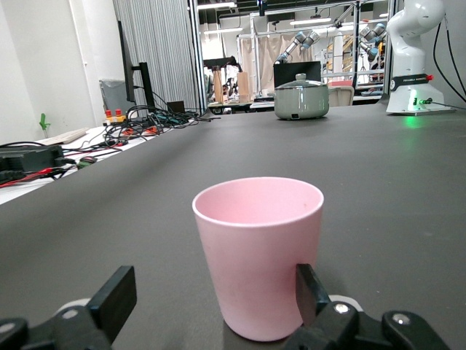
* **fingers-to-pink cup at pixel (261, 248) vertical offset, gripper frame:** up 1.3 in
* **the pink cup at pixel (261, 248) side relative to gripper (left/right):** right
